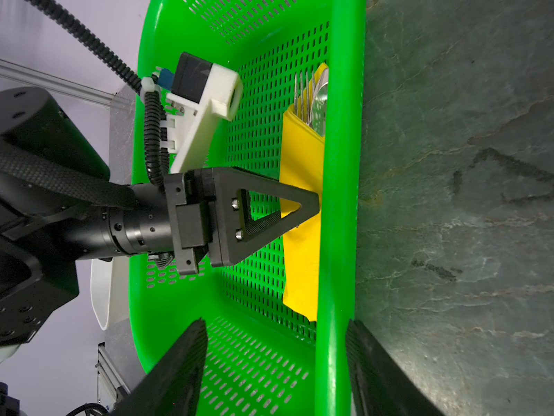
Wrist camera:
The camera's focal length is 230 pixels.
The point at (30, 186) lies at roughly 4.9 in from the camera.
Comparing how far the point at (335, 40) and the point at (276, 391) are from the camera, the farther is the point at (276, 391).
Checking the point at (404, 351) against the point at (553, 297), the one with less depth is the point at (553, 297).
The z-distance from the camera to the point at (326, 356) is 4.8 in.
